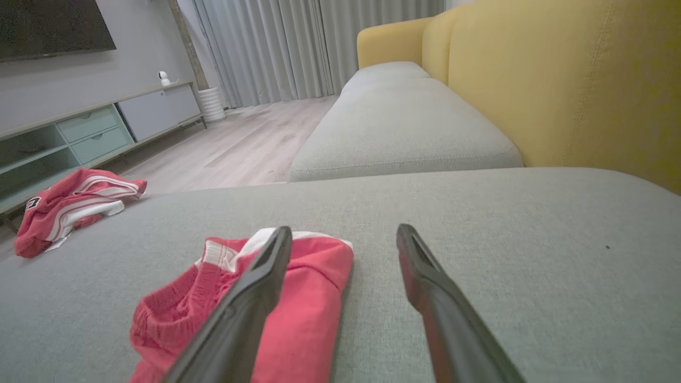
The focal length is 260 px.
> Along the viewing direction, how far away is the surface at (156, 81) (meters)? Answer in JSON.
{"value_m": 2.71}
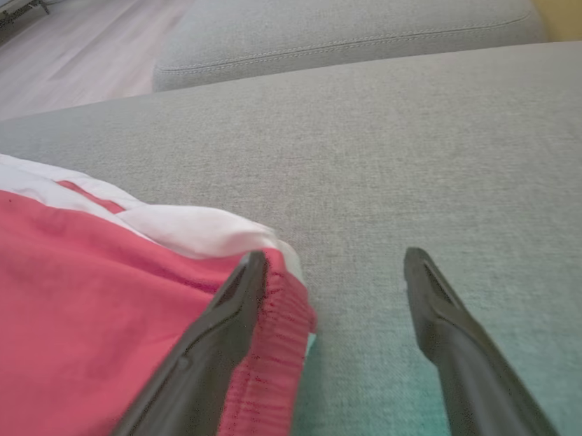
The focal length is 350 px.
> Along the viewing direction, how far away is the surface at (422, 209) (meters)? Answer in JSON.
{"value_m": 0.16}
